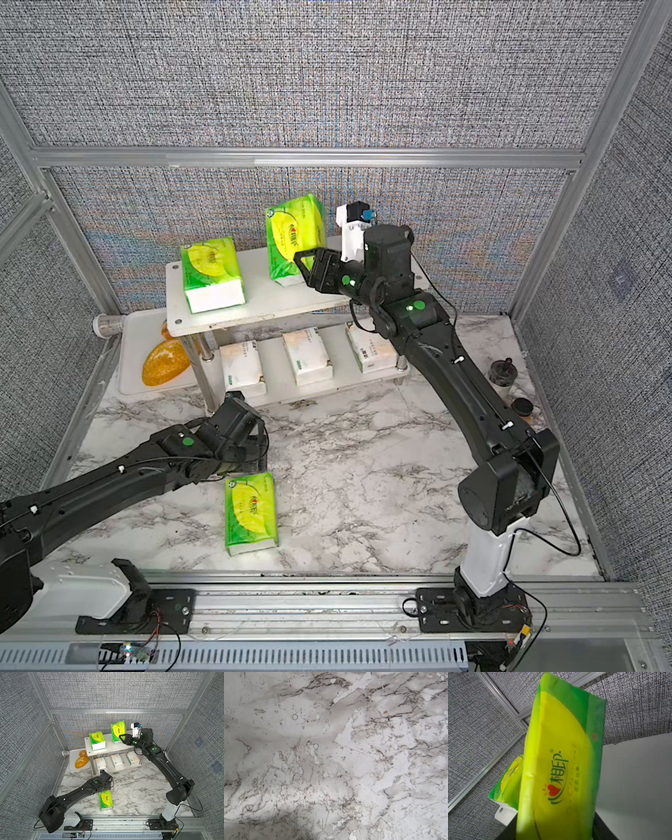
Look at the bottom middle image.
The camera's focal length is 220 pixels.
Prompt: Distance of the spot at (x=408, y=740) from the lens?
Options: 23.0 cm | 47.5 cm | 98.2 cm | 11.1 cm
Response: 23.0 cm

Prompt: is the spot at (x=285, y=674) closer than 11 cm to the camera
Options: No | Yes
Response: No

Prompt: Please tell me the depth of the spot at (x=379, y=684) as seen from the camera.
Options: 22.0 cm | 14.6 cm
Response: 22.0 cm

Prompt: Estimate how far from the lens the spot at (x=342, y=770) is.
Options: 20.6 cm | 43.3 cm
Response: 20.6 cm

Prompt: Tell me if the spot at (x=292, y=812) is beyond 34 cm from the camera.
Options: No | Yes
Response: No

